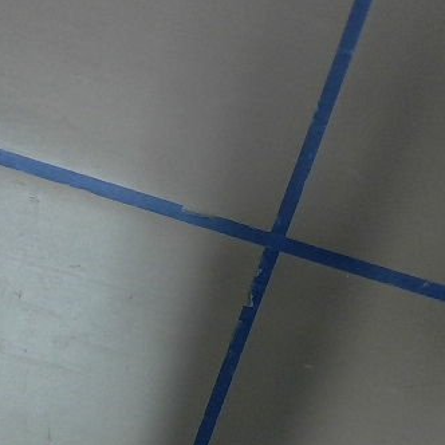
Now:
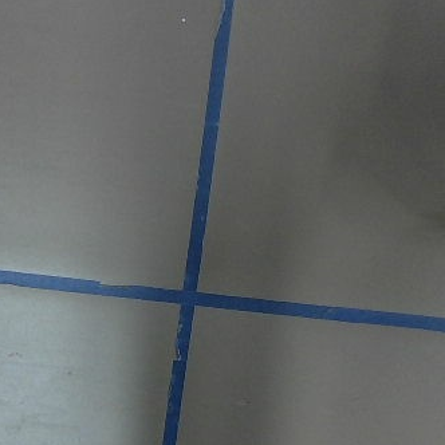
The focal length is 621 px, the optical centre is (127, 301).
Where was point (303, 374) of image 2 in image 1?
[379, 347]
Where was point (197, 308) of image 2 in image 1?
[282, 255]
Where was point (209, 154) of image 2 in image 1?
[334, 86]
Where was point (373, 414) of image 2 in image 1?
[443, 404]
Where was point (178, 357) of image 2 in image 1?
[250, 303]
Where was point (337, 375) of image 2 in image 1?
[415, 355]
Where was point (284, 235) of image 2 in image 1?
[396, 192]
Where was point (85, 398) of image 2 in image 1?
[141, 327]
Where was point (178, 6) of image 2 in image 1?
out of view
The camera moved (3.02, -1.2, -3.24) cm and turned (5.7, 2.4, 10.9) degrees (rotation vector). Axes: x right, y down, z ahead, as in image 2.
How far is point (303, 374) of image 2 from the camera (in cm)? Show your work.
Same point in image 1: (379, 347)
Lens distortion: small
Corrected for the turn = (379, 347) rotated by (-5.7, -2.4, -10.9) degrees = (361, 362)
Disparity in x = 361 - 303 = 58 px
Pixels from centre = 361 - 127 = 234 px
Depth = (focal length × move right - pixels from centre × move ahead) / disparity = (621 × 3.02 - 234 × (-3.24)) / 58 = (1875.42 - (-758.16)) / 58 = 2633.58 / 58 = 45.4 cm
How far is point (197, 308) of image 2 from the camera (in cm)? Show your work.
Same point in image 1: (282, 255)
Lens distortion: small
Corrected for the turn = (282, 255) rotated by (-5.7, -2.4, -10.9) degrees = (249, 291)
Disparity in x = 249 - 197 = 52 px
Pixels from centre = 249 - 127 = 122 px
Depth = (focal length × move right - pixels from centre × move ahead) / disparity = (621 × 3.02 - 122 × (-3.24)) / 52 = (1875.42 - (-395.28)) / 52 = 2270.7 / 52 = 43.7 cm
